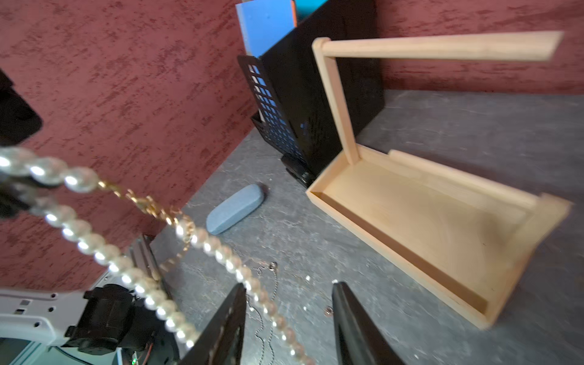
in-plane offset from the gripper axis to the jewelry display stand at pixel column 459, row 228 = 256 mm to the right, 113 mm down.
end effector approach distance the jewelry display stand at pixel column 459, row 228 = 184 mm.
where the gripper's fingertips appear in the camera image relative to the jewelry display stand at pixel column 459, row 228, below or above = Below.
